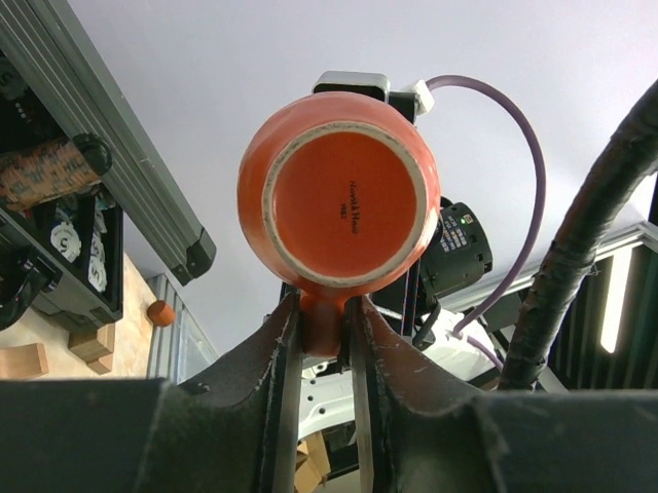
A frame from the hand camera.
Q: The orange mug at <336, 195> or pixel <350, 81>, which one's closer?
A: The orange mug at <336, 195>.
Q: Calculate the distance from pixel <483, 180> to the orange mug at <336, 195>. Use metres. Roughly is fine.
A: 0.75m.
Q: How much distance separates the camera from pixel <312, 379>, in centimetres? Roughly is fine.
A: 53cm.
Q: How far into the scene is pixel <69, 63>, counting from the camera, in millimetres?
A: 274mm.
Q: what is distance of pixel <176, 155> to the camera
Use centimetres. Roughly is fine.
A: 65cm.
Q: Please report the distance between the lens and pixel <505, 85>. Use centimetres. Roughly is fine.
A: 70cm.
